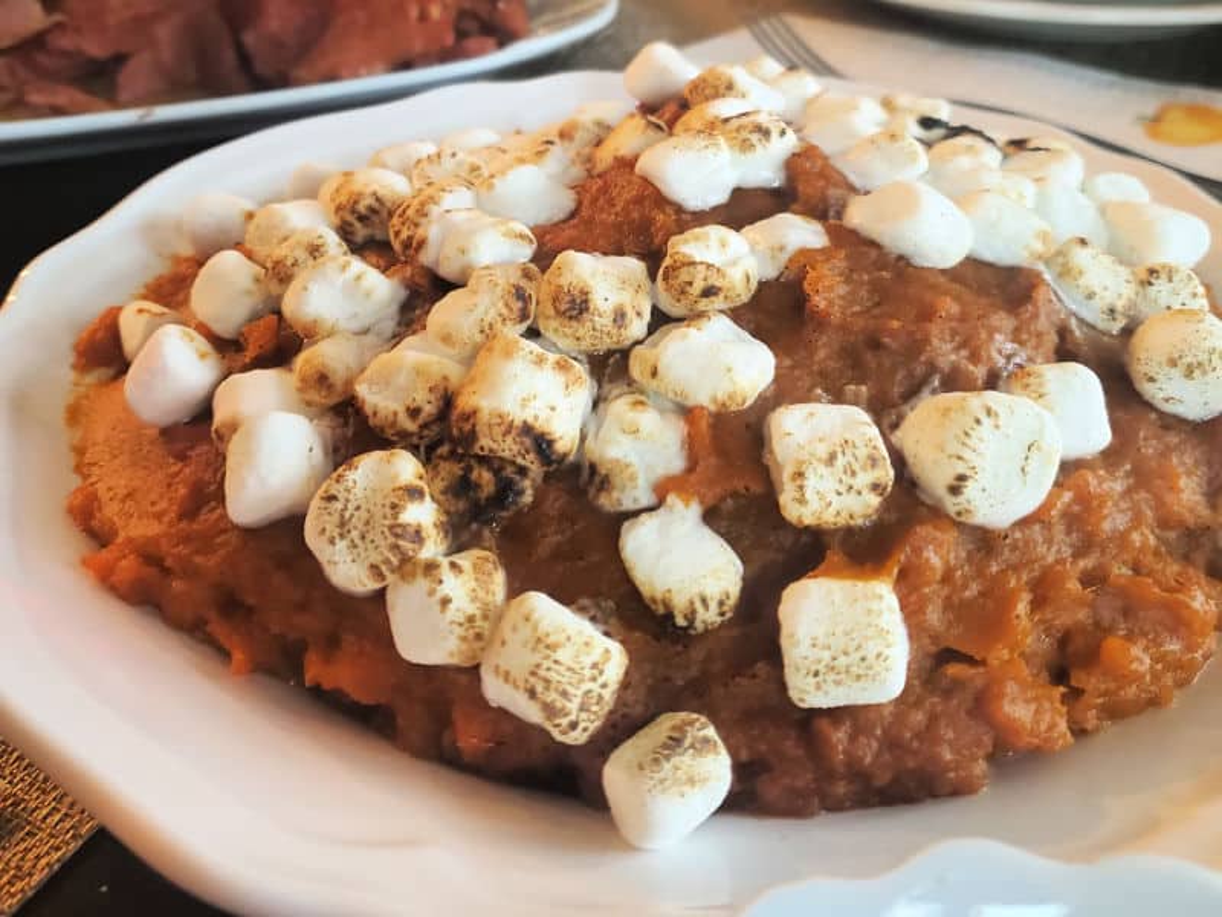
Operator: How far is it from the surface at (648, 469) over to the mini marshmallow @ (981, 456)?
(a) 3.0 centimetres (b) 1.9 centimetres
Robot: a
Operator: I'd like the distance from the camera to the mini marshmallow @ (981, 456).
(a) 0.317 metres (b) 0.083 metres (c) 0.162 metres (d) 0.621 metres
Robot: c
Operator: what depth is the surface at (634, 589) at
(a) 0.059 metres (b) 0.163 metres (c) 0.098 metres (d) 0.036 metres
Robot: b
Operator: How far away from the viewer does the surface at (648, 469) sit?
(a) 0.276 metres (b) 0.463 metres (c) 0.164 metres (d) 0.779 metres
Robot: c
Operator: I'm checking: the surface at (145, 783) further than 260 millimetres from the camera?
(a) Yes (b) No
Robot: b
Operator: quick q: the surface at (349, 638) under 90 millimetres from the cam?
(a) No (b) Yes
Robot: a
